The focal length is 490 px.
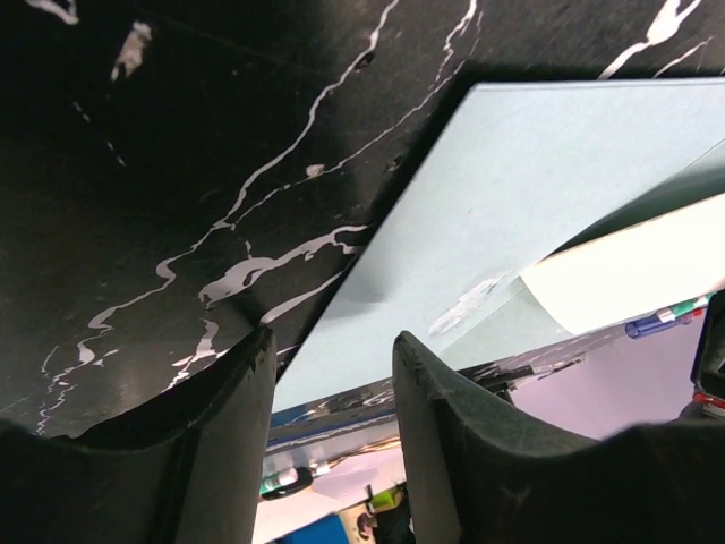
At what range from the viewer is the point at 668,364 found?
74.3 cm

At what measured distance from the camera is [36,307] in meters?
0.089

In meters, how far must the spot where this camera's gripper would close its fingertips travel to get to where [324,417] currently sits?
0.230

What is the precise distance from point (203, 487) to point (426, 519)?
0.142 feet

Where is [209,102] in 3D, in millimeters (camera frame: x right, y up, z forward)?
(-20, 22, 63)

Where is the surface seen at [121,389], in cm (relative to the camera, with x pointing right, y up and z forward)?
(-7.4, -3.6, 14.7)

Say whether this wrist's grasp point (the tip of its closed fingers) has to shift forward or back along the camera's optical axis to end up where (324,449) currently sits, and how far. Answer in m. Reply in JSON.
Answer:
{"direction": "forward", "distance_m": 0.452}

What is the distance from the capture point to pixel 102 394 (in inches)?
5.74

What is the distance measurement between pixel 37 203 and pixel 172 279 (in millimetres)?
35

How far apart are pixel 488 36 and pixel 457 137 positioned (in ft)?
0.068

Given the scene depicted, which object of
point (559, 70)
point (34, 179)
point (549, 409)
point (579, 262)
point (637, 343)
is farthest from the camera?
point (549, 409)

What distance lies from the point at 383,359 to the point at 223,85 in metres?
0.194

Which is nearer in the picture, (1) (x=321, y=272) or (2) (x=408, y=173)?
(2) (x=408, y=173)

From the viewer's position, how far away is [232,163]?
7.5cm

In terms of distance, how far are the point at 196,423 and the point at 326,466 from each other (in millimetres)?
864

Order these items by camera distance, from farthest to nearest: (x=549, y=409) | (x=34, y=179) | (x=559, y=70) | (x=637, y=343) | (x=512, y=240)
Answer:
(x=549, y=409) > (x=637, y=343) > (x=512, y=240) > (x=559, y=70) > (x=34, y=179)

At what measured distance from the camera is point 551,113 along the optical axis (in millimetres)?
95

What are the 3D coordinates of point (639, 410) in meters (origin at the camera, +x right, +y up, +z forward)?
(0.427, -0.215, 0.769)

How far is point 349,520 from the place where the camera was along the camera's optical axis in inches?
117.16

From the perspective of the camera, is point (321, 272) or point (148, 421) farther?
point (321, 272)

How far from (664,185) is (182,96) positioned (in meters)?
0.151

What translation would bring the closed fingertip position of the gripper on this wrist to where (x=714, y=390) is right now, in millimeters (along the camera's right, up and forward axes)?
(160, -32, 65)

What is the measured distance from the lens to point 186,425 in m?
0.075

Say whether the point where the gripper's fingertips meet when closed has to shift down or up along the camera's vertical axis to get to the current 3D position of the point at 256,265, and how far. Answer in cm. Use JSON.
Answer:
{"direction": "up", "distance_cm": 2.1}

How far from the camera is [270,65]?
61 mm

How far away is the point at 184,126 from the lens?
6.5 cm

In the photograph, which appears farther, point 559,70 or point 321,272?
point 321,272
